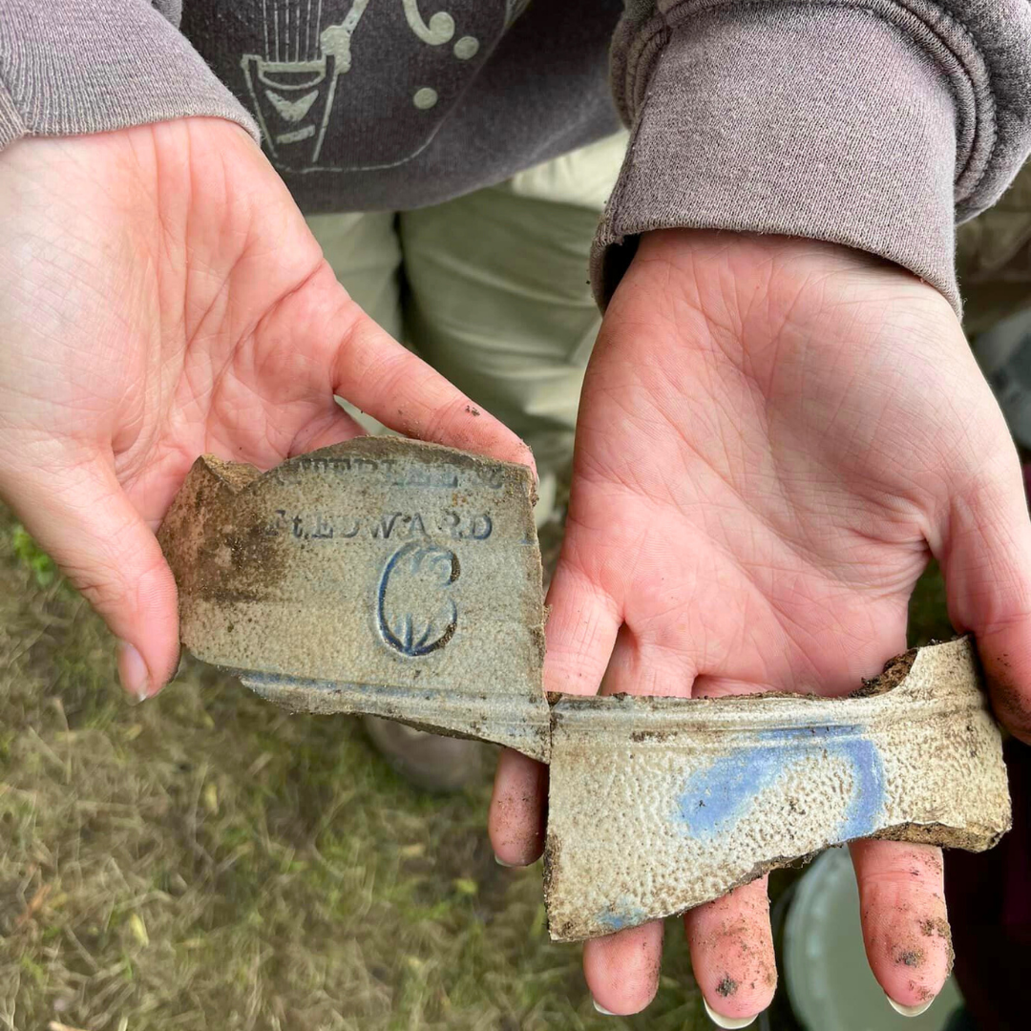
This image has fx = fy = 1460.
Between the spot at pixel (153,817) and the spot at pixel (608,730), the nearer to the camera turns out to be the spot at pixel (608,730).
From the viewpoint of this photo, the broken ceramic edge at (759,787) is 15 inches away.
The depth of the spot at pixel (1021,536) is 15 inches.
The real-world distance between the spot at pixel (683,28) and the broken ceramic edge at (759,787) is approximately 8 inches.
The camera sees the spot at pixel (683,28) at a depth of 16 inches.
The spot at pixel (153,817) lies at a distance from the spot at pixel (1021,536) of about 13 inches.
